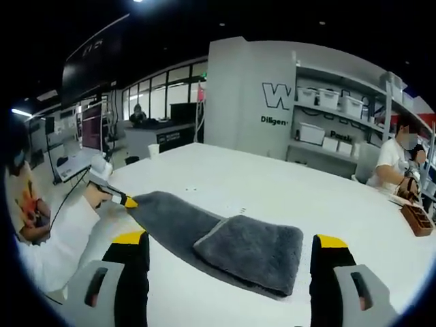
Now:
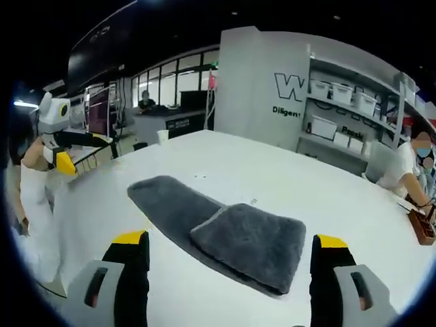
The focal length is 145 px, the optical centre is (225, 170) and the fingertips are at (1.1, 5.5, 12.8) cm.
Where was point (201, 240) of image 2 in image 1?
[205, 253]
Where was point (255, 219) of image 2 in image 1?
[254, 229]
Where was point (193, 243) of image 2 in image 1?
[198, 256]
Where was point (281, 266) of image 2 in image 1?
[283, 271]
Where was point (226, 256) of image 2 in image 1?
[230, 266]
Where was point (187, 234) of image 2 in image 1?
[190, 247]
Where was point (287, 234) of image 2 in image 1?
[286, 240]
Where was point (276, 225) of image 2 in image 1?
[274, 234]
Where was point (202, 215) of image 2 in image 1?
[202, 229]
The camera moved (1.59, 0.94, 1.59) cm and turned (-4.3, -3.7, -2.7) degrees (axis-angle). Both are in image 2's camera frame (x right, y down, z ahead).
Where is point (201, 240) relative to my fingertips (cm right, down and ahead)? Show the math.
In image 1: (205, 253)
Lens distortion: too large to triangulate
Depth by eye ≈ 26.4 cm
Right of the camera ≈ -4.9 cm
Down from the camera ≈ 14.3 cm
From the fingertips = (right, down, depth) - fingertips = (-4.9, 14.3, 26.4) - (1.1, 5.5, 12.8) = (-6.0, 8.8, 13.6) cm
Between the fingers? no
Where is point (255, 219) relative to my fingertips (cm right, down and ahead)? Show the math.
In image 1: (254, 229)
Lens distortion: small
Corrected for the turn = (254, 229) rotated by (4.3, 3.7, 2.7) degrees = (260, 219)
Shift in x = 260 - 255 = 5 px, too small to triangulate
Depth by eye ≈ 32.5 cm
Right of the camera ≈ 7.1 cm
Down from the camera ≈ 11.6 cm
From the fingertips = (right, down, depth) - fingertips = (7.1, 11.6, 32.5) - (1.1, 5.5, 12.8) = (6.0, 6.1, 19.7) cm
Between the fingers? no
